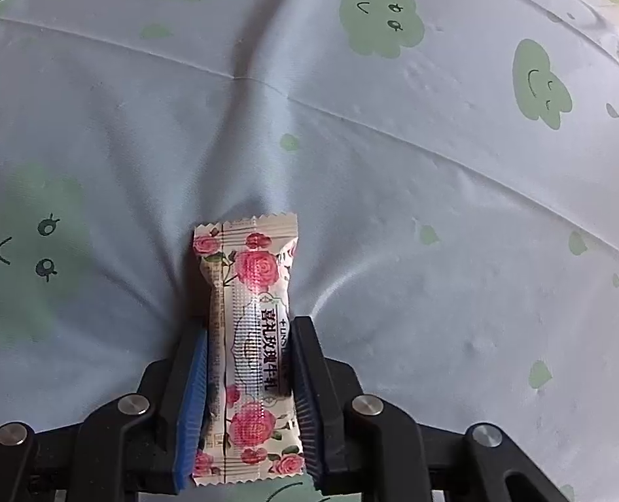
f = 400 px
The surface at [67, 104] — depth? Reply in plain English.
In camera coordinates, the surface at [67, 104] has a depth of 130 mm.
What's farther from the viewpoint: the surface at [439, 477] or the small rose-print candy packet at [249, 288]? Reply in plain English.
Between the small rose-print candy packet at [249, 288] and the surface at [439, 477], the one that lies farther from the camera is the small rose-print candy packet at [249, 288].
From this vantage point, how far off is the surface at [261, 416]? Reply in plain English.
In this image, the depth of the surface at [261, 416] is roughly 107 mm.
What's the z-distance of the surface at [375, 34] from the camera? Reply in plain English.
The surface at [375, 34] sits 171 mm from the camera.
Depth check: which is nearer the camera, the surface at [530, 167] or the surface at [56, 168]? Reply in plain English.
Between the surface at [530, 167] and the surface at [56, 168], the one closer to the camera is the surface at [56, 168].
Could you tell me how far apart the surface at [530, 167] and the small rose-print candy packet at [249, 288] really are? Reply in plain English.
From the surface at [530, 167] to the small rose-print candy packet at [249, 288] it is 141 mm.
